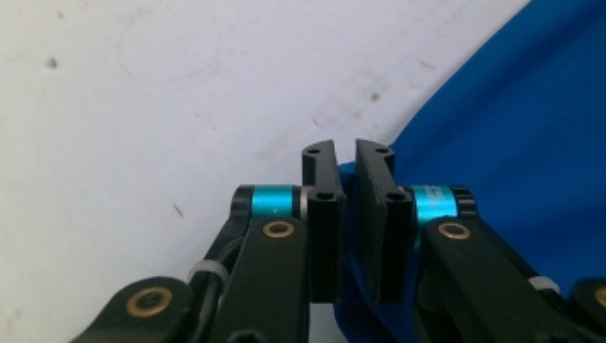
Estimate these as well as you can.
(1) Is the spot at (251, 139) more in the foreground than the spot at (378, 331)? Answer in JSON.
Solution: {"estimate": false}
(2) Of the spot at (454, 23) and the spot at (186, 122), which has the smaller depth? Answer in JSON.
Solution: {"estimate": "spot at (186, 122)"}
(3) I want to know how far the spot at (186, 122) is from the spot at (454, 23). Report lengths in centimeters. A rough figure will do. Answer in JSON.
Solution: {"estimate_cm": 14}
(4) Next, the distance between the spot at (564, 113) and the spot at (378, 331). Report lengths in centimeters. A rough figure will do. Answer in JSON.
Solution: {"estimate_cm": 13}
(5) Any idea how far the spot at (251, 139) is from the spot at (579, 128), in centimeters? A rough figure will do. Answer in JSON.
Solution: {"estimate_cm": 14}
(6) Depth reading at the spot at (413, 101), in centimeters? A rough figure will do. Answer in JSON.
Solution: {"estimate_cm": 16}
